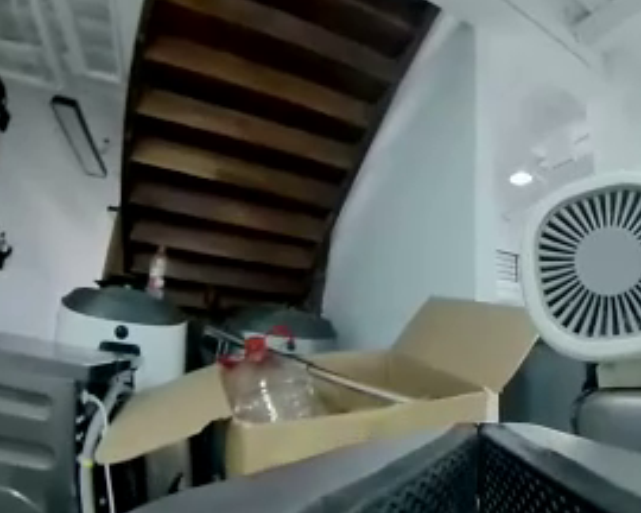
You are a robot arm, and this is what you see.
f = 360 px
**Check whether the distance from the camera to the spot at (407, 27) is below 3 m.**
Yes.

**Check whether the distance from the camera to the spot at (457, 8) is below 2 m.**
Yes.

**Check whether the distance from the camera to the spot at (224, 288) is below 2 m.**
No.

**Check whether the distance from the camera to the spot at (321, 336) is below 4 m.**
Yes.

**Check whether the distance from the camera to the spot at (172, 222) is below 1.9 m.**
No.

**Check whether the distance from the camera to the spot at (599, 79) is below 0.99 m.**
No.

